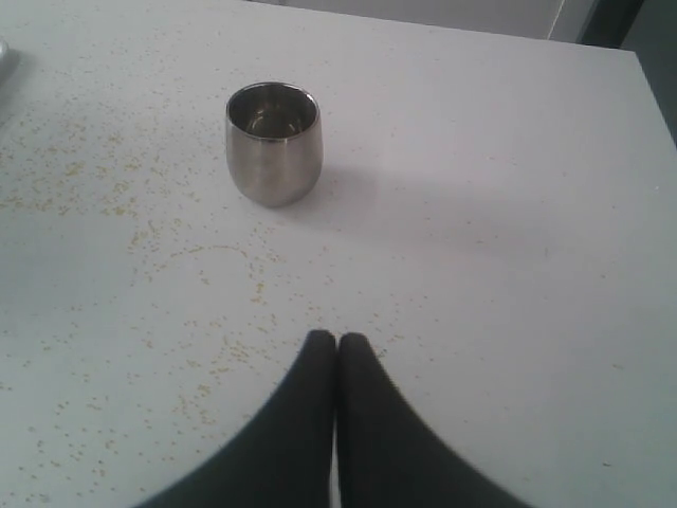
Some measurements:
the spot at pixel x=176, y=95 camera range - 20 inches.
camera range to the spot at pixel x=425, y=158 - 18 inches.
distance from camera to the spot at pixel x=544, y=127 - 20 inches.
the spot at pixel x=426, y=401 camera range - 13 inches.
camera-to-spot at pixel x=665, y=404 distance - 13 inches.
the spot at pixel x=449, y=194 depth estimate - 17 inches.
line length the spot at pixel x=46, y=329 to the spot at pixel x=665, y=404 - 15 inches.
